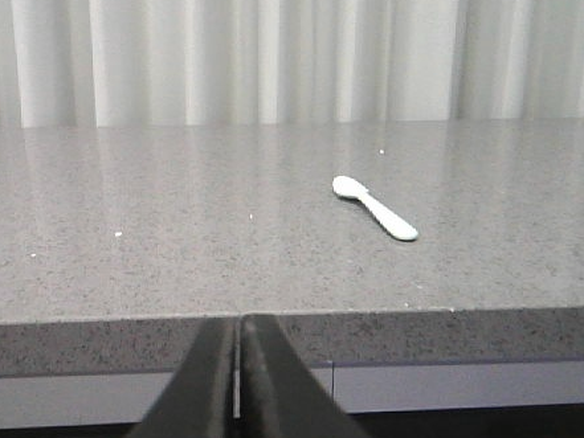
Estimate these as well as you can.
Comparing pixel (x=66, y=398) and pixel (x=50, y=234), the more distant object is pixel (x=50, y=234).
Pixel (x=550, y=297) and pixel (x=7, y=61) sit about 0.878m from each other.
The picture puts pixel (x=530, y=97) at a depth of 1.128m.
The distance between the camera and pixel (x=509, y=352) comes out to 0.472m.
